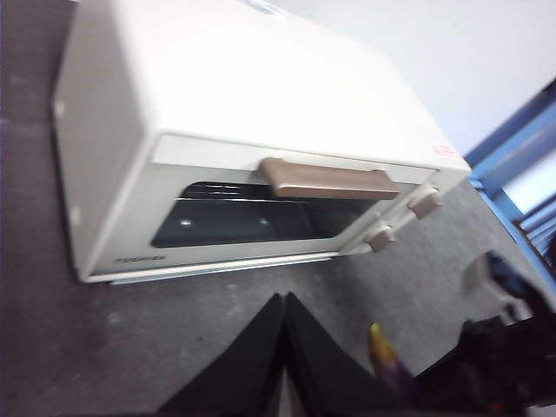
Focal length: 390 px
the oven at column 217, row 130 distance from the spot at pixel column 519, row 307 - 10.4 inches
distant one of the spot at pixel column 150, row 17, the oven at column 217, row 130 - the spot at pixel column 150, row 17
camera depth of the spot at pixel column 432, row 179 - 16.2 inches
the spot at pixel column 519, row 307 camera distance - 12.1 inches
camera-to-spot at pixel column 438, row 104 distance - 44.5 inches
